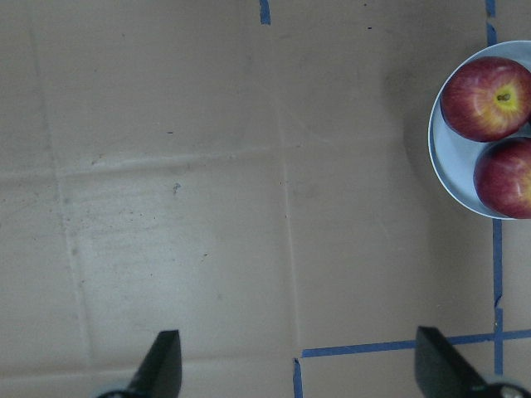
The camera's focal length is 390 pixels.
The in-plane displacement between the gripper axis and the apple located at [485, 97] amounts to 180 millimetres right and 130 millimetres up.
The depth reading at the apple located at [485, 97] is 340 millimetres.
